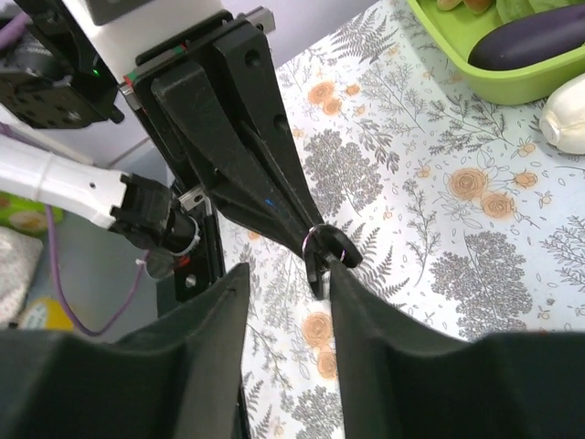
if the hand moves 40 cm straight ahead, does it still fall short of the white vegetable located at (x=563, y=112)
no
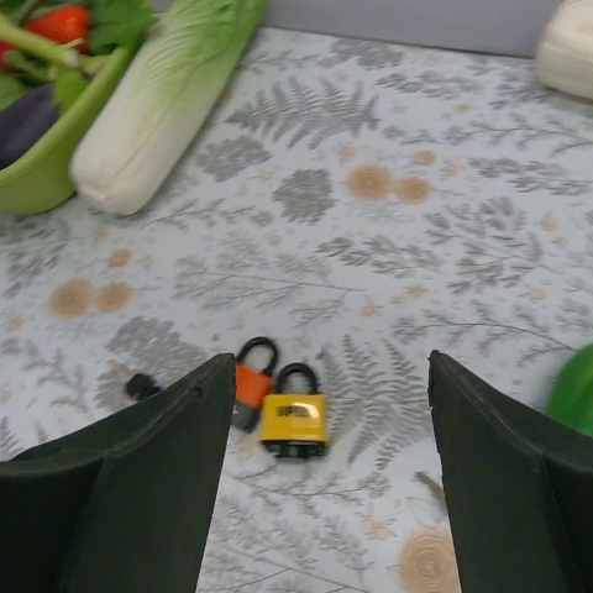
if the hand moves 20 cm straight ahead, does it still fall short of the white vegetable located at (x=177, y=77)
yes
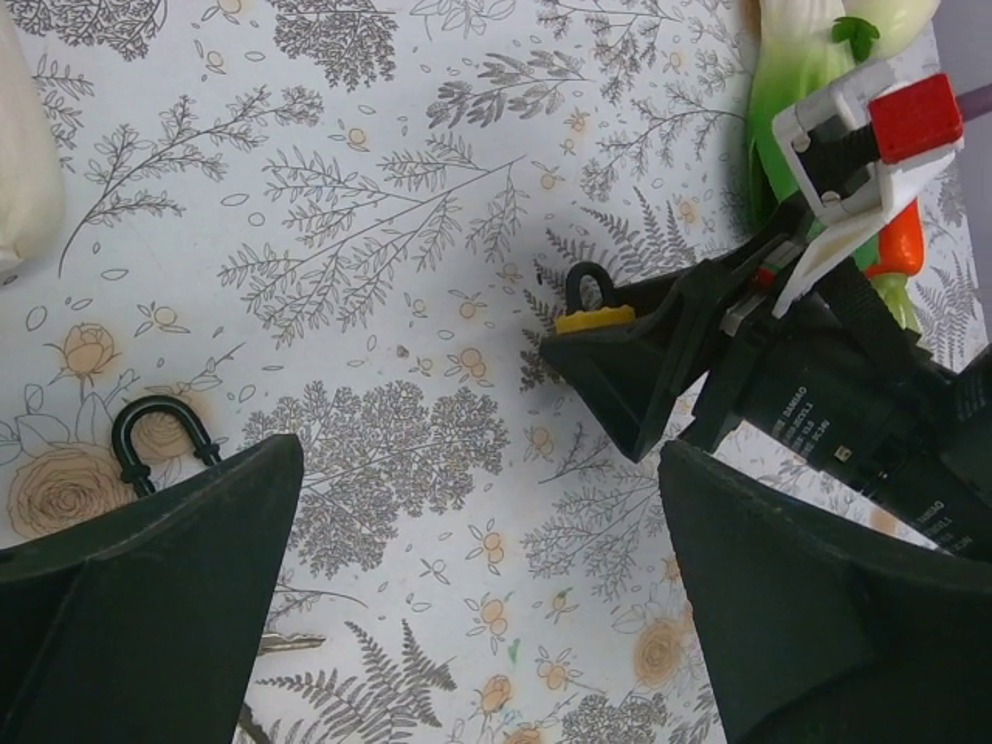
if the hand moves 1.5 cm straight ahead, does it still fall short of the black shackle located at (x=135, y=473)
yes
